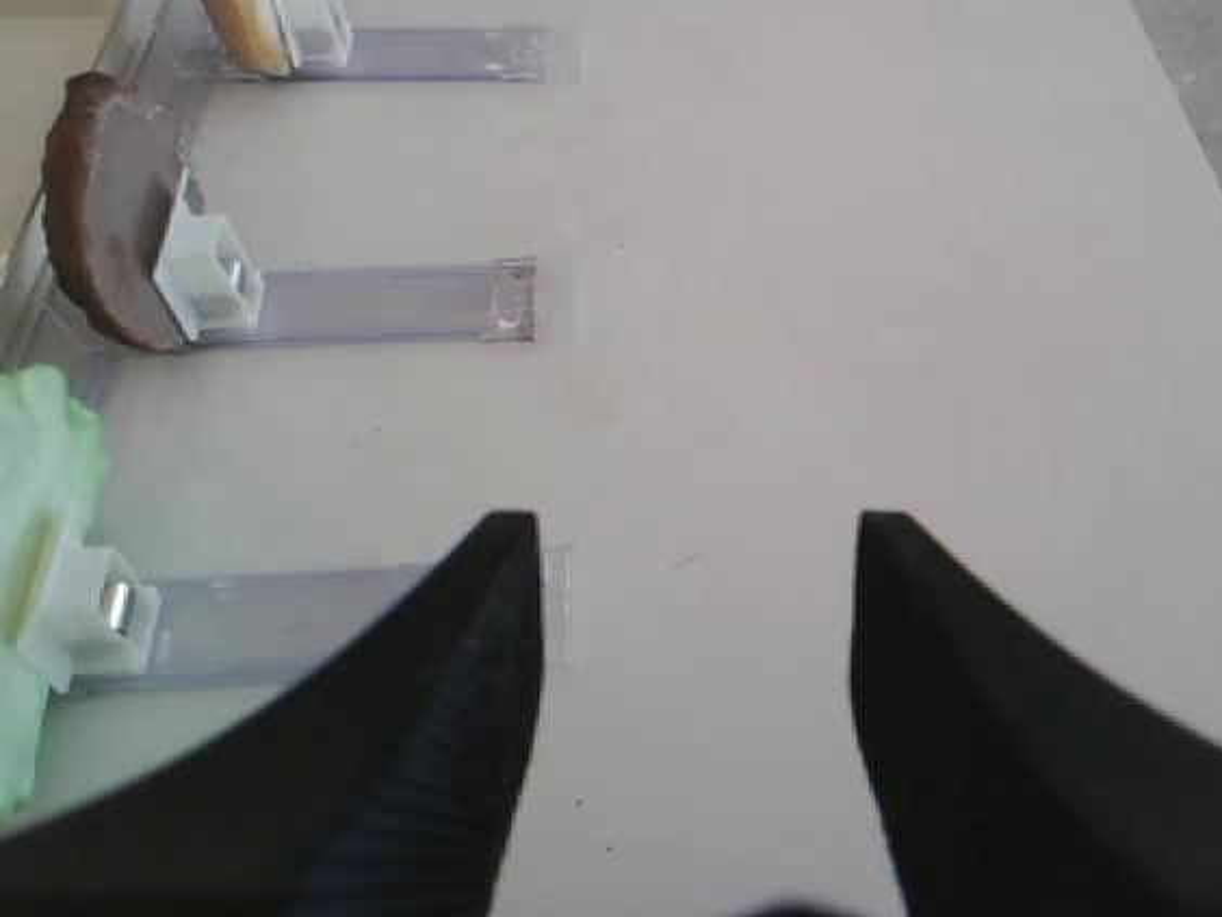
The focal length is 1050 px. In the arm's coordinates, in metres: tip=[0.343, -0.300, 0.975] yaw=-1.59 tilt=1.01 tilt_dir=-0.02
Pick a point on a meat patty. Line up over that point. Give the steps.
Meat patty: pixel (109, 211)
Going straight down, the gripper lands at: (683, 901)
Error right in the image ~ -0.177 m
Error up in the image ~ 0.178 m
Image right, in the arm's axes = (cos(yaw), sin(yaw)) = (cos(-1.59), sin(-1.59)) = (-0.019, -1.000)
Image up, in the arm's axes = (-sin(yaw), cos(yaw)) = (1.000, -0.019)
Move = error right * image right + error up * image up = -0.177 * (-0.019, -1.000) + 0.178 * (1.000, -0.019) = (0.181, 0.174) m
New position = tip + move = (0.343, -0.300) + (0.181, 0.174) = (0.524, -0.126) m
Length of the move = sqrt(0.181**2 + 0.174**2) = 0.251 m
Lined up before the move (within 0.02 m)? 0.251 >= 0.02, so no
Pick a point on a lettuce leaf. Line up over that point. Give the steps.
Lettuce leaf: pixel (33, 551)
Going straight down, the gripper lands at: (683, 901)
Error right in the image ~ -0.173 m
Error up in the image ~ 0.075 m
Image right, in the arm's axes = (cos(yaw), sin(yaw)) = (cos(-1.59), sin(-1.59)) = (-0.019, -1.000)
Image up, in the arm's axes = (-sin(yaw), cos(yaw)) = (1.000, -0.019)
Move = error right * image right + error up * image up = -0.173 * (-0.019, -1.000) + 0.075 * (1.000, -0.019) = (0.078, 0.172) m
New position = tip + move = (0.343, -0.300) + (0.078, 0.172) = (0.421, -0.128) m
Length of the move = sqrt(0.078**2 + 0.172**2) = 0.189 m
Lined up before the move (within 0.02 m)? 0.189 >= 0.02, so no
